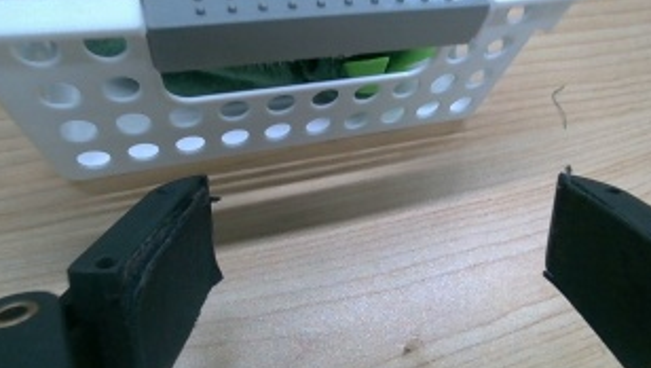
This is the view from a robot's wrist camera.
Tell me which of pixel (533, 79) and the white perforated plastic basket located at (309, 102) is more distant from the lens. pixel (533, 79)
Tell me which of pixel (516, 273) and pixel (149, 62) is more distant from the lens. pixel (516, 273)
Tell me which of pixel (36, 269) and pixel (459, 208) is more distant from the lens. pixel (459, 208)
